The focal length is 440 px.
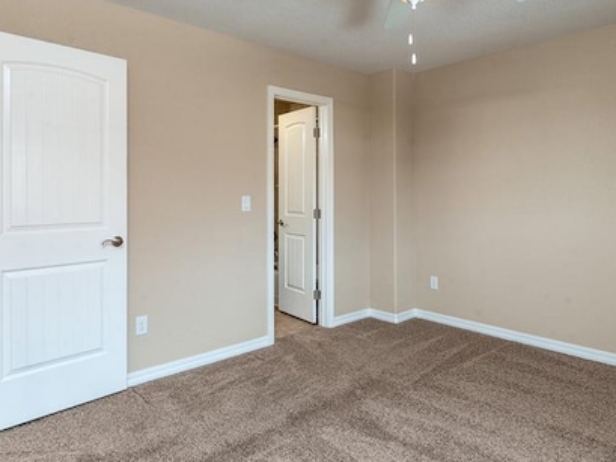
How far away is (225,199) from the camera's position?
3273mm

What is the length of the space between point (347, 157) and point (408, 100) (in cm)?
86

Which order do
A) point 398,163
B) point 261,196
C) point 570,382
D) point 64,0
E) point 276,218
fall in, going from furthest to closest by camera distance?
point 276,218 > point 398,163 > point 261,196 > point 570,382 > point 64,0

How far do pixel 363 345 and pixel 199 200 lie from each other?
1.75 metres

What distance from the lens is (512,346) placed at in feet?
11.7

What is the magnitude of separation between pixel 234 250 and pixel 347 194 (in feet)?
4.45

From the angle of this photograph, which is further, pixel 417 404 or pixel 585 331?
pixel 585 331

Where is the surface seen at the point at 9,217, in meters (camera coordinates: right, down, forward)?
(-1.53, -0.07, 2.23)

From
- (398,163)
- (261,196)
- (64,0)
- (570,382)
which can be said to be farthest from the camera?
(398,163)

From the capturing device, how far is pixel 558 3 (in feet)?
8.68

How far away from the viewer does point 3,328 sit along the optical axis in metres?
2.26

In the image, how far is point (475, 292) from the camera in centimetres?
395

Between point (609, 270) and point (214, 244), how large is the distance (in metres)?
2.86

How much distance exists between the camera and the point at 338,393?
2.76 metres

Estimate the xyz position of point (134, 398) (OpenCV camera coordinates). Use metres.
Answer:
(-1.03, 0.98, 2.66)

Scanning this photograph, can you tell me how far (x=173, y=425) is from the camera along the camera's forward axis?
93.4 inches

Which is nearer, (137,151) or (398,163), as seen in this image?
(137,151)

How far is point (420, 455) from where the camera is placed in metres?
2.12

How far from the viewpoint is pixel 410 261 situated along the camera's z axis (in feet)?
14.3

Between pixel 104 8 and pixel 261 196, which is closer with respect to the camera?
pixel 104 8

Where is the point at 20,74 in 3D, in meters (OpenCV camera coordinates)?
(-1.49, -0.81, 2.20)

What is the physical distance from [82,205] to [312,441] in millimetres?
1774

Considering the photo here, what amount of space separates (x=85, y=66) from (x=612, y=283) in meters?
3.76
